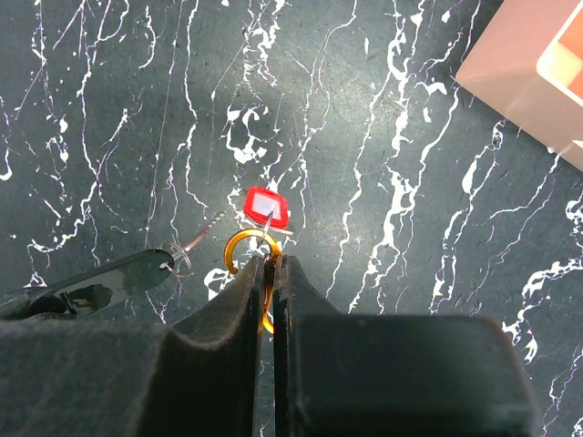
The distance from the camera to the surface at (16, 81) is 25 cm.
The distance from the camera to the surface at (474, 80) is 24 cm.
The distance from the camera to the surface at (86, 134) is 26 cm.
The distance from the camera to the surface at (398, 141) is 28 cm.
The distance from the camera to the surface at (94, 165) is 27 cm.
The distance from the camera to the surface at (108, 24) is 24 cm.
